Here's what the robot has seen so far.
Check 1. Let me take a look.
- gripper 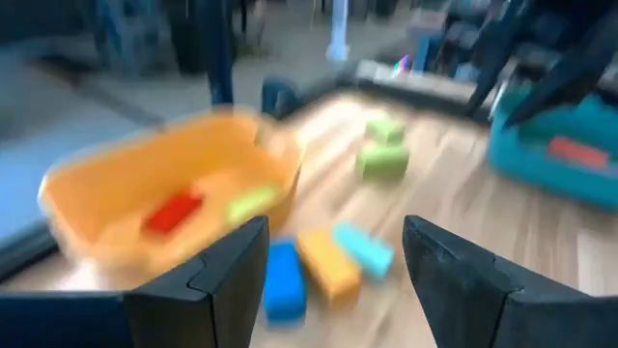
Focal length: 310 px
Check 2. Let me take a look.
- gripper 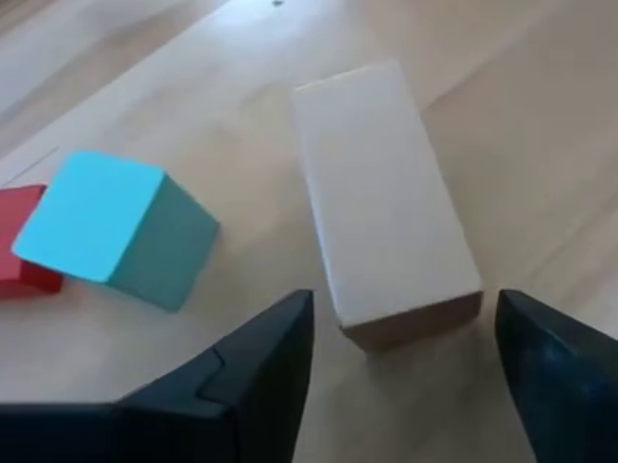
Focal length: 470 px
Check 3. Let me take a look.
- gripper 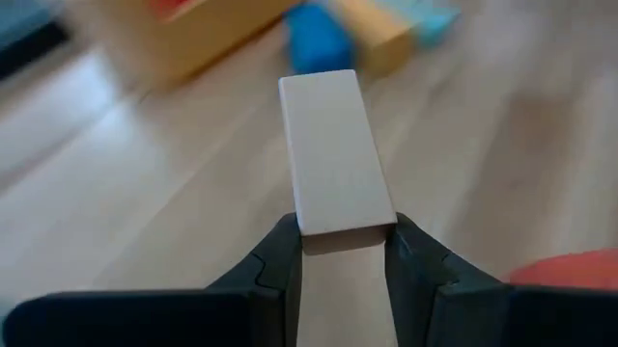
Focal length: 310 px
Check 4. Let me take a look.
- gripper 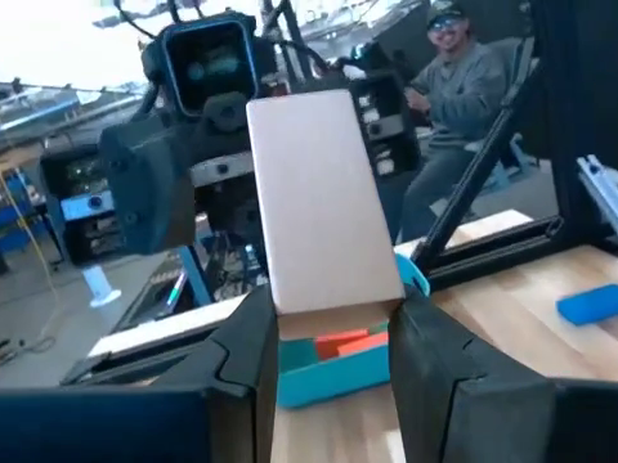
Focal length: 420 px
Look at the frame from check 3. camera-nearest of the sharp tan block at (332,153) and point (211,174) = the sharp tan block at (332,153)
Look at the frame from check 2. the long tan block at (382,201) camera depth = 9.9 centimeters
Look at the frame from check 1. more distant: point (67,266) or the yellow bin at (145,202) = the yellow bin at (145,202)
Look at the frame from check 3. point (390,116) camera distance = 19.9 centimeters
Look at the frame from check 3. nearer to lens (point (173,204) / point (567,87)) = point (173,204)
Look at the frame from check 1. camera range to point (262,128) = 35.3 centimeters
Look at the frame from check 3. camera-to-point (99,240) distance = 16.5 centimeters
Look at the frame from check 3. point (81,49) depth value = 25.1 centimeters
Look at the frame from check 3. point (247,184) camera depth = 17.8 centimeters
